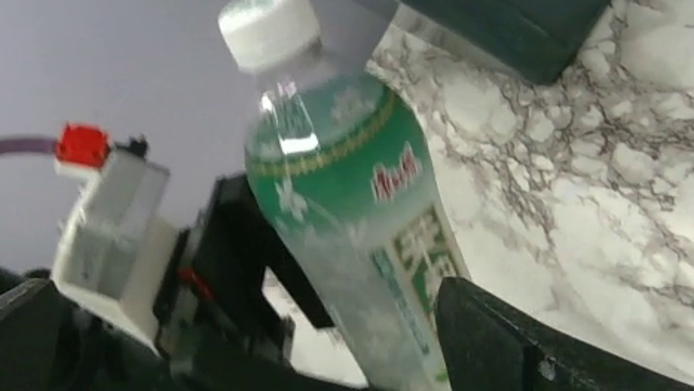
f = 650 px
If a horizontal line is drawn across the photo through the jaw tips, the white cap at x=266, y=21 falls above it.
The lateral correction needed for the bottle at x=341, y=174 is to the right.
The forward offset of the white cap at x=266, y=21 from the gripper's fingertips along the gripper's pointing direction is 0.093 m.
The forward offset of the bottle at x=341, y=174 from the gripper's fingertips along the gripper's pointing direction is 0.061 m.
